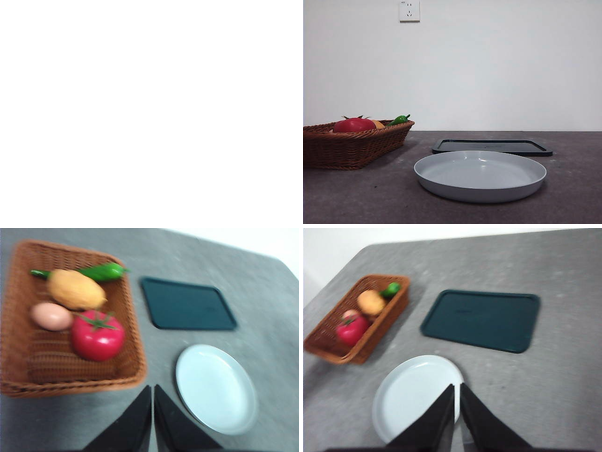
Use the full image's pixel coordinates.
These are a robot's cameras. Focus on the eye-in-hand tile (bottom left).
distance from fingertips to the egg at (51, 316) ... 27.2 centimeters.
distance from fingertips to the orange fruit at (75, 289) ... 29.1 centimeters.
